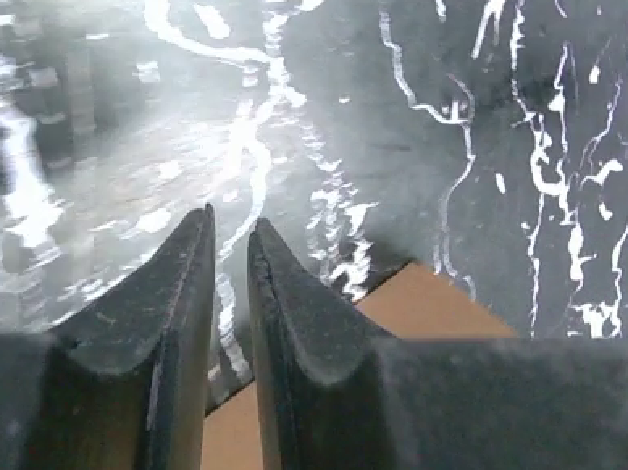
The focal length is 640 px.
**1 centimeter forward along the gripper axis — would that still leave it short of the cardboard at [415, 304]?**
Yes.

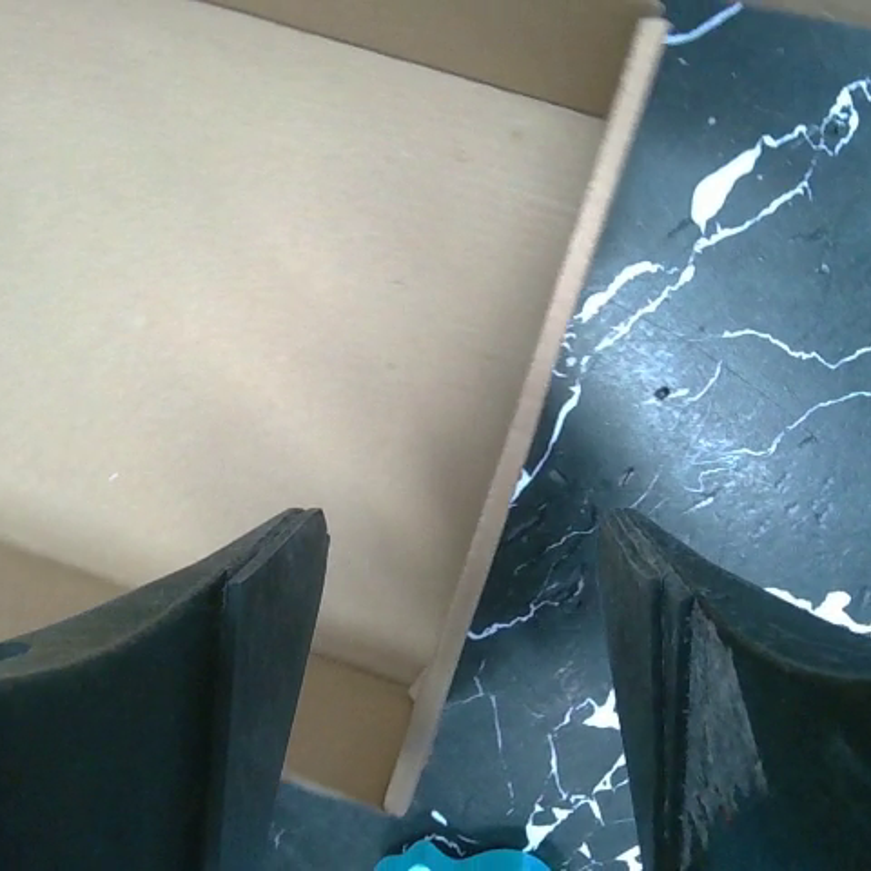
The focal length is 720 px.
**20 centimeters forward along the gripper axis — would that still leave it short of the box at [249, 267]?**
No.

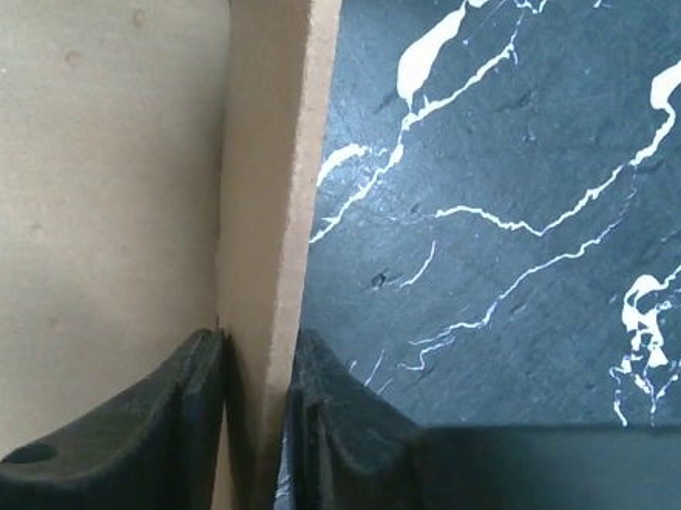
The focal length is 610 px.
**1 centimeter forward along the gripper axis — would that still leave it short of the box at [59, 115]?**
Yes.

